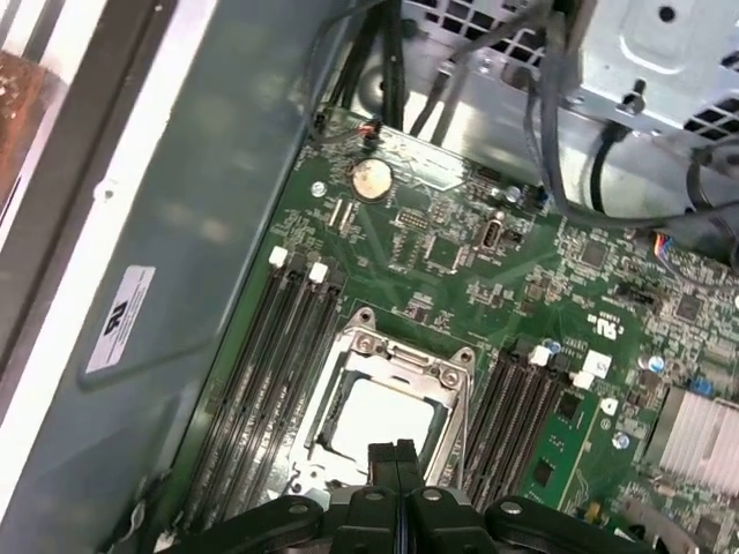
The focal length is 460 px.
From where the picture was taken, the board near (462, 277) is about 23.7 cm away.
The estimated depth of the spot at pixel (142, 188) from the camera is 8.7 cm.
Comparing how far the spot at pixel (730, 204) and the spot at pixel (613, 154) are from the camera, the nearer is the spot at pixel (730, 204).
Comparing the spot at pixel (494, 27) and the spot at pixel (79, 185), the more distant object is the spot at pixel (494, 27).
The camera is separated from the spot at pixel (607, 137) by 24.7 cm.
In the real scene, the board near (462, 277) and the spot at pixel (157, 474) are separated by 18.2 cm, point to point.
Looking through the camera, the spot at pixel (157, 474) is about 22.6 cm away.
